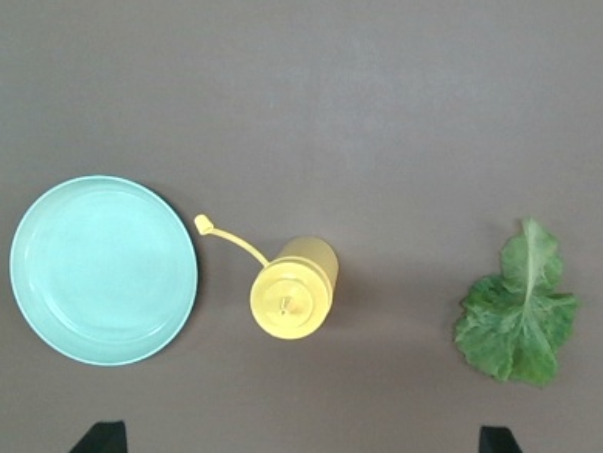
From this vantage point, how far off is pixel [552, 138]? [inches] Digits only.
22.9
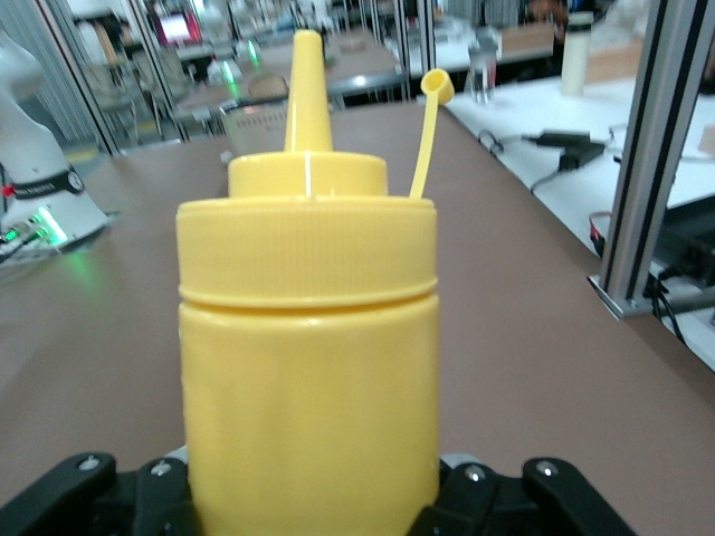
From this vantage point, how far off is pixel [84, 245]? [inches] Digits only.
37.5
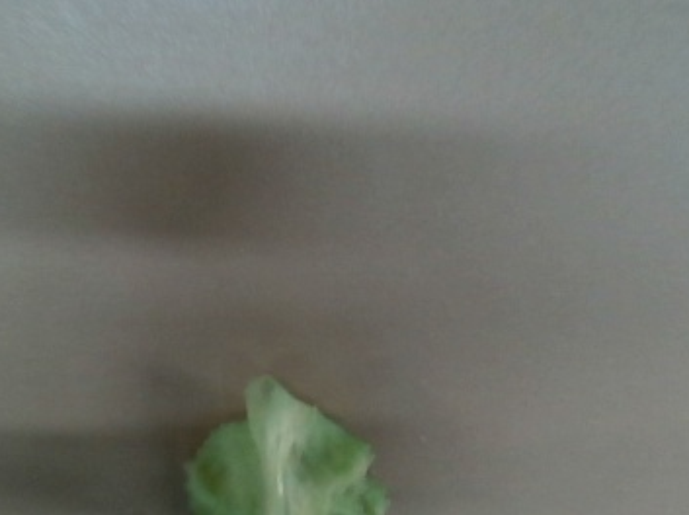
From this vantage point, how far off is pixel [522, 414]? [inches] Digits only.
9.6
